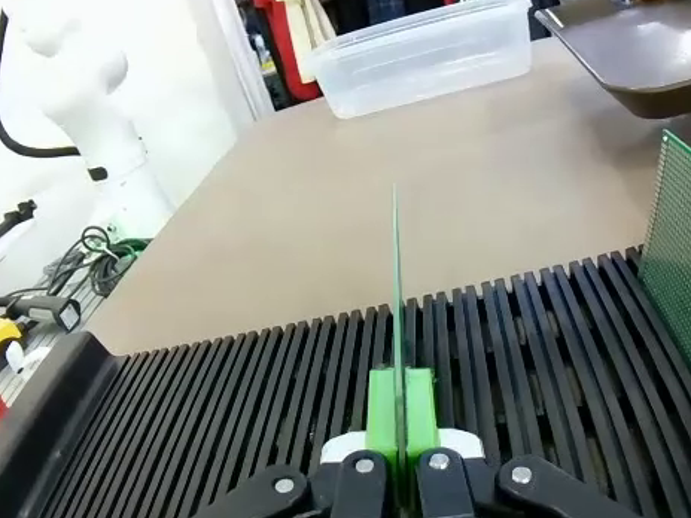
What's farther from the viewpoint: the surface at <675, 43> or the surface at <520, 75>?
=> surface at <520, 75>
Tell me the distance from the camera to the surface at <173, 67>. Use mm. Digits only.
=> 1870
Tell me the distance from the camera to the surface at <463, 238>. Use mm. Digits only.
=> 355
